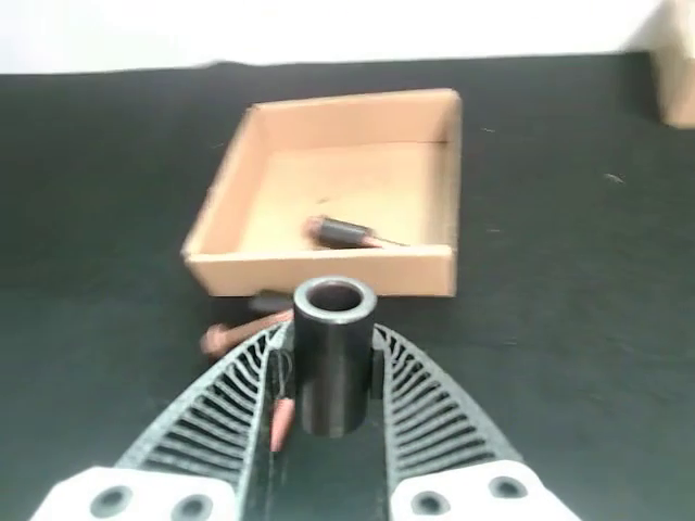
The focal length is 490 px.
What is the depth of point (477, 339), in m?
0.281
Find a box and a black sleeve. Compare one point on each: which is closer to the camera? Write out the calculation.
Box: at (434, 130), depth: about 37.7 cm
Black sleeve: at (333, 359), depth: about 11.5 cm
Comparison: 11.5 < 37.7
Closer: black sleeve
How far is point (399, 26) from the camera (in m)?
0.428
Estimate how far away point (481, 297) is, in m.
0.298
